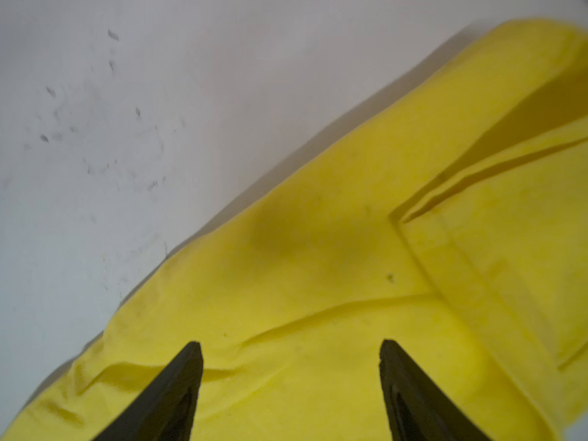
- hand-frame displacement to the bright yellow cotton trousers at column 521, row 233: right: 4.6 inches, up: 1.0 inches, forward: 1.8 inches
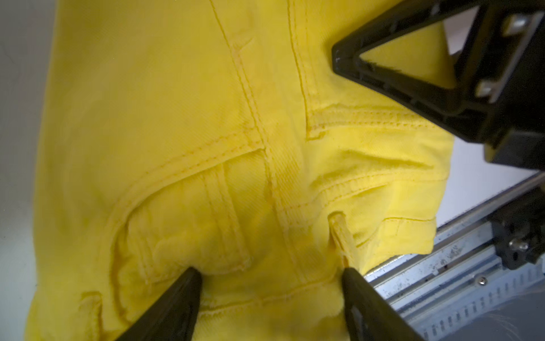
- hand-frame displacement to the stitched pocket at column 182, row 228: left: 1.7 inches, up: 0.9 inches, forward: 0.3 inches
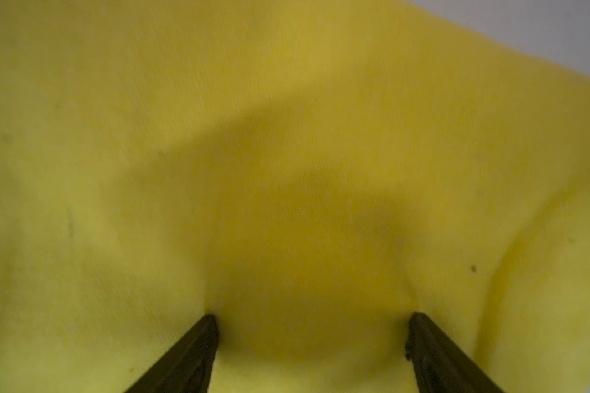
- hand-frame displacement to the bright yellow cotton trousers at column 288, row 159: left: 0.4 inches, up: 2.3 inches, forward: 1.1 inches
